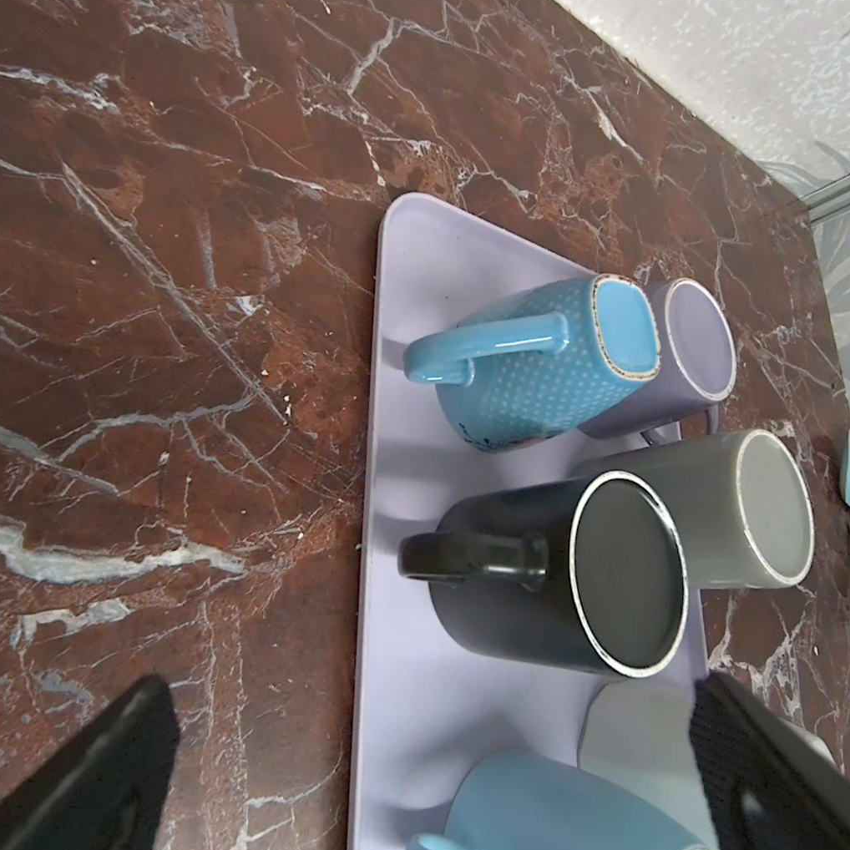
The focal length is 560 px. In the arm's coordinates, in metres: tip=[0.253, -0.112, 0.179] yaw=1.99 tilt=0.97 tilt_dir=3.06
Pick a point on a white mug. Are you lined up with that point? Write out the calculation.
White mug: pixel (634, 720)
Spot straight below the gripper: (180, 649)
Error right in the picture: about 0.236 m
Error up in the picture: about -0.041 m
Picture right, in the arm's axes = (cos(yaw), sin(yaw)) = (cos(1.99), sin(1.99)) = (-0.407, 0.913)
Picture up, in the arm's axes = (-sin(yaw), cos(yaw)) = (-0.913, -0.407)
Move = error right * picture right + error up * picture up = 0.236 * (-0.407, 0.913) + (-0.041) * (-0.913, -0.407) = (-0.059, 0.232) m
New position = tip + move = (0.253, -0.112) + (-0.059, 0.232) = (0.194, 0.120) m
Distance to move = sqrt((-0.059)^2 + 0.232^2) = 0.239 m
Lined up (within 0.02 m)? 0.239 >= 0.02, so no
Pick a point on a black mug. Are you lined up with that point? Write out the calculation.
Black mug: pixel (546, 581)
Spot straight below the gripper: (180, 649)
Error right in the picture: about 0.114 m
Error up in the picture: about 0.024 m
Picture right, in the arm's axes = (cos(yaw), sin(yaw)) = (cos(1.99), sin(1.99)) = (-0.407, 0.913)
Picture up, in the arm's axes = (-sin(yaw), cos(yaw)) = (-0.913, -0.407)
Move = error right * picture right + error up * picture up = 0.114 * (-0.407, 0.913) + 0.024 * (-0.913, -0.407) = (-0.068, 0.094) m
New position = tip + move = (0.253, -0.112) + (-0.068, 0.094) = (0.185, -0.018) m
Distance to move = sqrt((-0.068)^2 + 0.094^2) = 0.116 m
Lined up (within 0.02 m)? 0.116 >= 0.02, so no
